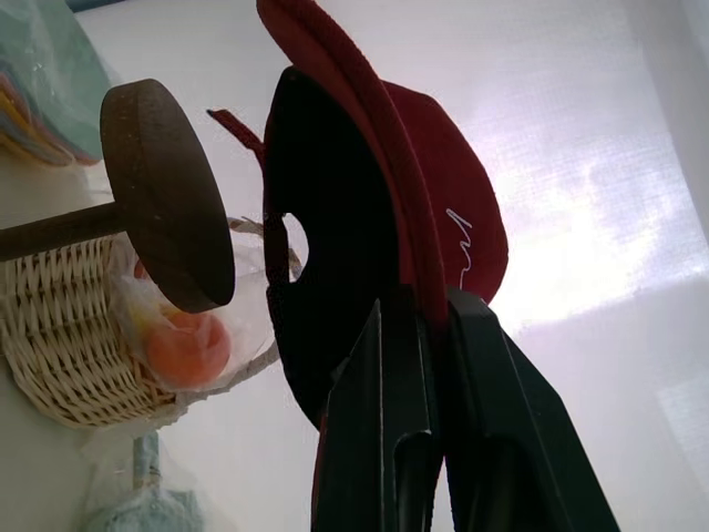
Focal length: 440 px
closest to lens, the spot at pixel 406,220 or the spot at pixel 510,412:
the spot at pixel 510,412
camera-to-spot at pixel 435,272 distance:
8.0 centimeters
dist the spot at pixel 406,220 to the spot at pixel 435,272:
1.1 centimeters
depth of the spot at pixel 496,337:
7.2 centimeters
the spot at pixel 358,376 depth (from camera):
6.7 centimeters
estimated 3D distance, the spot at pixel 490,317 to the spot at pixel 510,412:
1.9 centimeters
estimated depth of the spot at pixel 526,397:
6.4 centimeters
